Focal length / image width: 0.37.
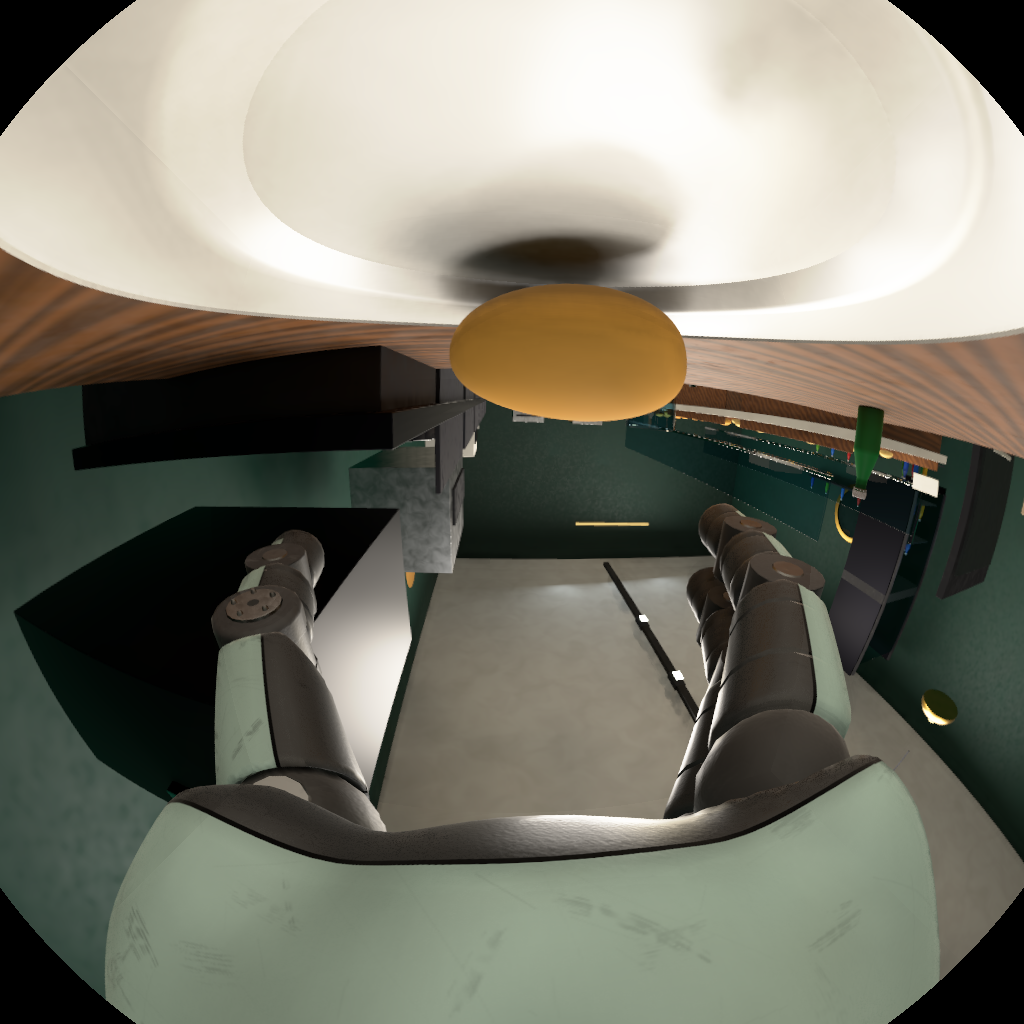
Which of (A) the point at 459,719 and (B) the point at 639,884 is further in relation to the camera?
(A) the point at 459,719

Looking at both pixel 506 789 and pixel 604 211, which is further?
pixel 506 789

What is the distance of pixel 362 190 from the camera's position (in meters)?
0.065

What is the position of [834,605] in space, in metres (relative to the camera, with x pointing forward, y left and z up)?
(3.323, -3.836, -1.112)

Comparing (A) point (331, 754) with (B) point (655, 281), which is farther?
(B) point (655, 281)

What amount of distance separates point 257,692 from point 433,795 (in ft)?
12.337

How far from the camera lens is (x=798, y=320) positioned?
10.9 cm

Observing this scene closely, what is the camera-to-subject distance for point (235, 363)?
365 millimetres

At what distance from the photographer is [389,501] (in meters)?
1.709

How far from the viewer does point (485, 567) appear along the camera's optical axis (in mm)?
7504

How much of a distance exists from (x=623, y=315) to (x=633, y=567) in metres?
7.996

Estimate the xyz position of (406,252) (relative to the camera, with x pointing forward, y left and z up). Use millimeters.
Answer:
(111, 38, 92)

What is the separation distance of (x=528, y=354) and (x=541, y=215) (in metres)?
0.045

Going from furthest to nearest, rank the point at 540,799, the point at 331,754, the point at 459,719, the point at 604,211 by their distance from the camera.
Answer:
1. the point at 459,719
2. the point at 540,799
3. the point at 604,211
4. the point at 331,754

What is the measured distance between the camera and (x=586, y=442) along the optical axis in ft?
23.836

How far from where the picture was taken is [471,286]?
0.490 feet

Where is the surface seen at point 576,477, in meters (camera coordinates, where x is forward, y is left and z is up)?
(7.466, -1.273, 0.681)

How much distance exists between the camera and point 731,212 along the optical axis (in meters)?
0.064

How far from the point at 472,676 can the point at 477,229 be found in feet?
15.986

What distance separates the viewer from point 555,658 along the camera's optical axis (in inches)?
190.44

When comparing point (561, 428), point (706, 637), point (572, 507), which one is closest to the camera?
point (706, 637)

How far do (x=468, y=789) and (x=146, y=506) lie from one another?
3.376m

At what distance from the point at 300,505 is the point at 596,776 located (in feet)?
11.227
